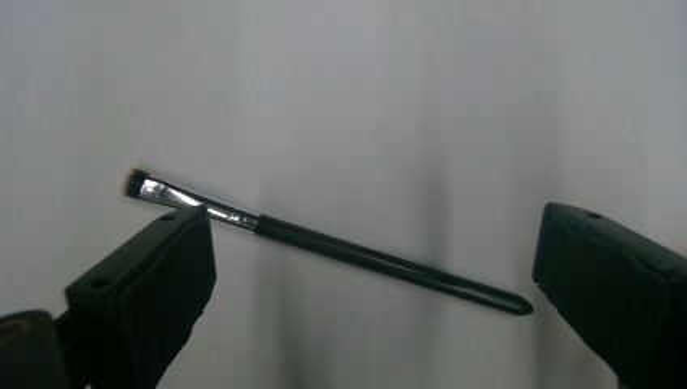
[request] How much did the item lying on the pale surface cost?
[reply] Can't tell from the photo
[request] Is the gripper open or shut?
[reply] The gripper is open, with a wide gap between its jaws.
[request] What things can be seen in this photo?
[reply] A small brush and two dark gripper jaws
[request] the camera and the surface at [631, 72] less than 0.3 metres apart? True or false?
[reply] true
